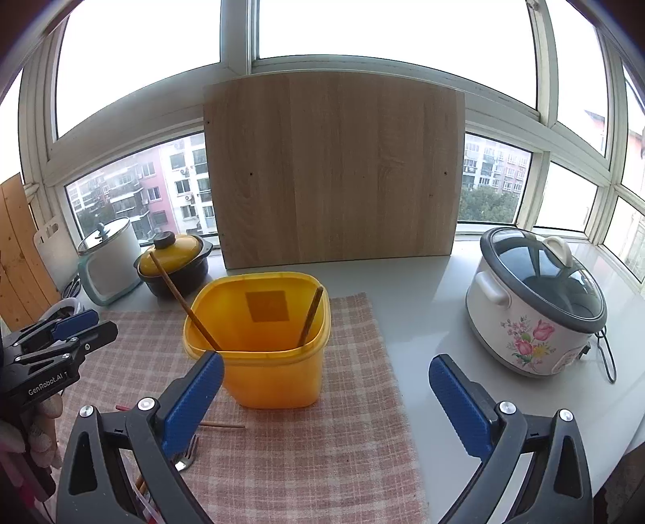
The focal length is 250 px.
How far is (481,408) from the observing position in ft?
0.203

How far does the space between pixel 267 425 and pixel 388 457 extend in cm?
15.3

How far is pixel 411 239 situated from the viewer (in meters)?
0.545

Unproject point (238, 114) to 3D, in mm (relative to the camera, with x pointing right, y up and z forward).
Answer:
(-164, 315, 375)

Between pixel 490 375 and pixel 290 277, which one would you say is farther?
pixel 490 375

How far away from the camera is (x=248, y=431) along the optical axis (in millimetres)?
257

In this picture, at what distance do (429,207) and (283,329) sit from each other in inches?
16.35

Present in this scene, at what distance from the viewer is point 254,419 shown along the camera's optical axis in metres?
0.272

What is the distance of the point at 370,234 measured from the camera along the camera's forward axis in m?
0.531

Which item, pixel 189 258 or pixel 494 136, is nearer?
pixel 189 258

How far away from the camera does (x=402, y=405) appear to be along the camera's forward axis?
11.09 inches

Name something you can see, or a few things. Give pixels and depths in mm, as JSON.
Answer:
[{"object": "flowered rice cooker", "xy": [536, 306], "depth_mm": 220}]

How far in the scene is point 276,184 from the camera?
45.7 cm

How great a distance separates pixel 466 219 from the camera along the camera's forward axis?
68.1cm

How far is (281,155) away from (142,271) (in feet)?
1.202

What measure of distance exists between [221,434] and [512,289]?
1.364 feet

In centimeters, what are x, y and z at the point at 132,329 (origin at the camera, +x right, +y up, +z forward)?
(-38.6, -10.0, 38.1)

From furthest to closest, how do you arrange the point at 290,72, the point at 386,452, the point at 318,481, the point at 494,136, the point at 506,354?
the point at 494,136
the point at 290,72
the point at 506,354
the point at 386,452
the point at 318,481
